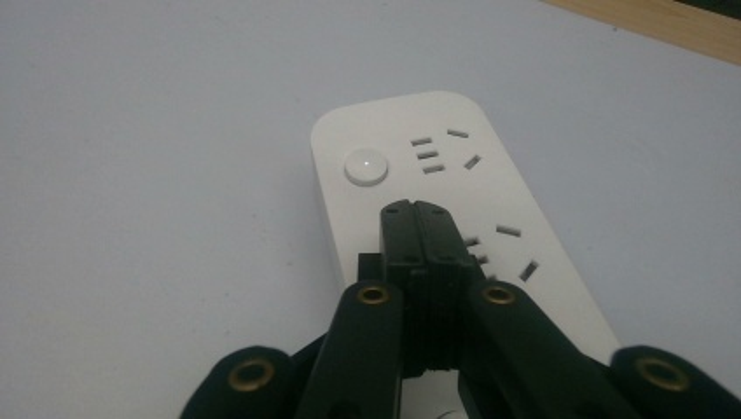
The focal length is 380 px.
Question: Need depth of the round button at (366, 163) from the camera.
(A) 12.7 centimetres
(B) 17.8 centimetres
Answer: A

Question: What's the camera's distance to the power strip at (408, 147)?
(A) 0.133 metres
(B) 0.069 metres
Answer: A

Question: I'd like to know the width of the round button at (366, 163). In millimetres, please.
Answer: 14 millimetres.

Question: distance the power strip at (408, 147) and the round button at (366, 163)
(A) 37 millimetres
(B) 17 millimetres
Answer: B

